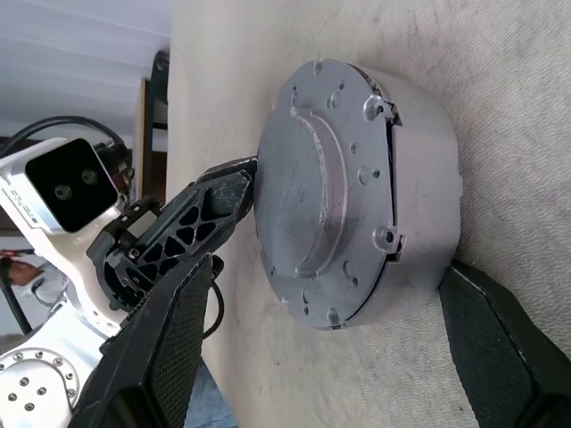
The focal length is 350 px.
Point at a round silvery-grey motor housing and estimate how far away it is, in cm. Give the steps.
Location: (358, 191)
Edges: (357, 67), (357, 323)
Apparent size = 323 − 67 = 256 px
Physical size ≈ 6.4 cm
Distance = focal length × physical size / apparent size = 350 × 6.4 / 256 = 8.8 cm
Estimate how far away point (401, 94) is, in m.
0.09
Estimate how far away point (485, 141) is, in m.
0.09
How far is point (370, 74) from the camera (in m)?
0.09
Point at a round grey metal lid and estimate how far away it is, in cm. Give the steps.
Location: (324, 201)
Edges: (321, 62), (328, 327)
Apparent size = √((328 − 321)² + (327 − 62)²) = 265 px
Physical size ≈ 7.6 cm
Distance = focal length × physical size / apparent size = 350 × 7.6 / 265 = 10.0 cm
